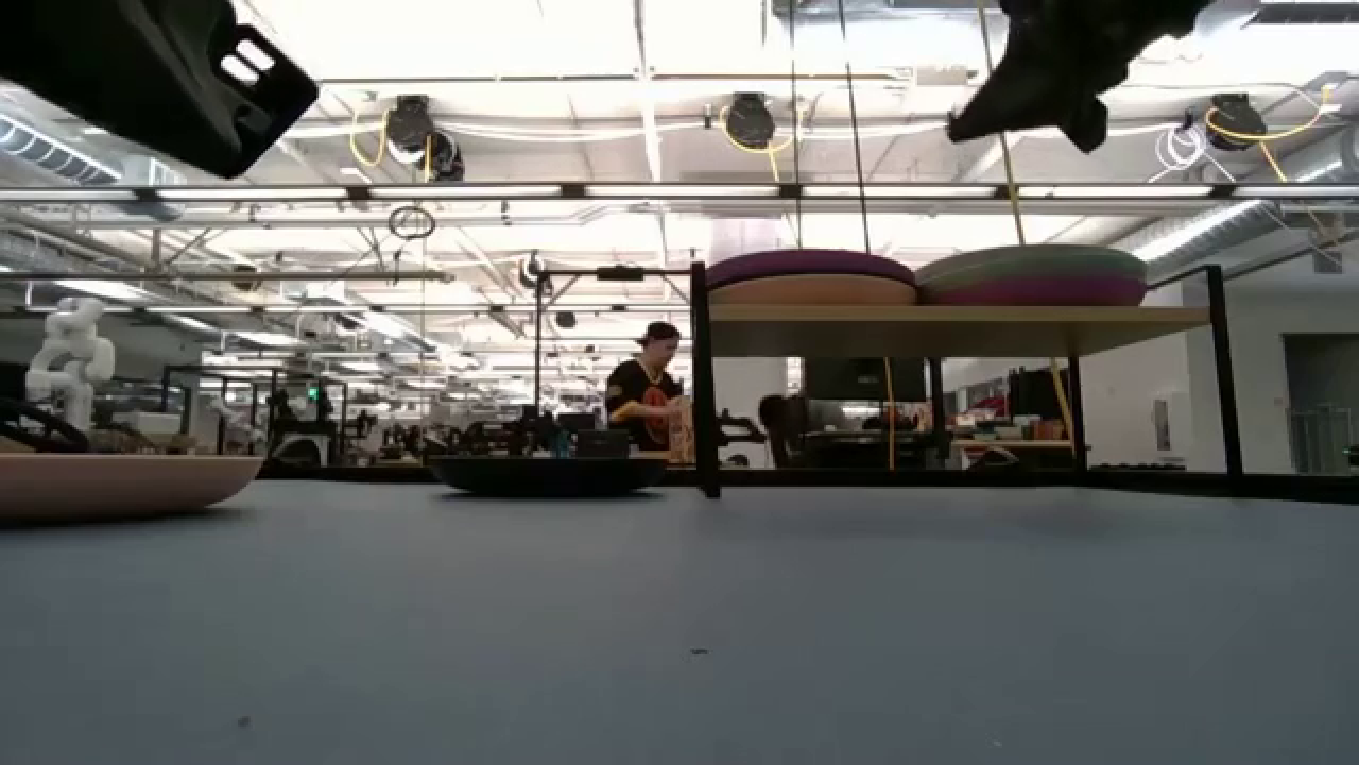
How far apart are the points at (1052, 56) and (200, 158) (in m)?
0.45
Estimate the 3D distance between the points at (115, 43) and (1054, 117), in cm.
48.8
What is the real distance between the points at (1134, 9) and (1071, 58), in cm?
4.0
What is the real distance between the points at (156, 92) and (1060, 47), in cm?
44.4
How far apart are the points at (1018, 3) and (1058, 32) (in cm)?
9.2
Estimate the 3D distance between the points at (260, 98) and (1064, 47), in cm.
42.7
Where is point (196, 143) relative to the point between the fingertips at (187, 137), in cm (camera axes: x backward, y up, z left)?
-0.2, -0.1, -0.1
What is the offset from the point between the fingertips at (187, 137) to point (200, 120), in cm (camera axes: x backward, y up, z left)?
-0.1, 0.5, -0.3
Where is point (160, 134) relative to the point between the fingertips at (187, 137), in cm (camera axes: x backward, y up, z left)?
0.5, -0.1, 0.4
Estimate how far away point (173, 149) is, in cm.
18.3
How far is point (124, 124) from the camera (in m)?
0.18
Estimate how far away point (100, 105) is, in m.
0.18
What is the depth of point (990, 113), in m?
0.45
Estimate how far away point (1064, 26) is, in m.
0.41
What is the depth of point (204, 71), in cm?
25.3
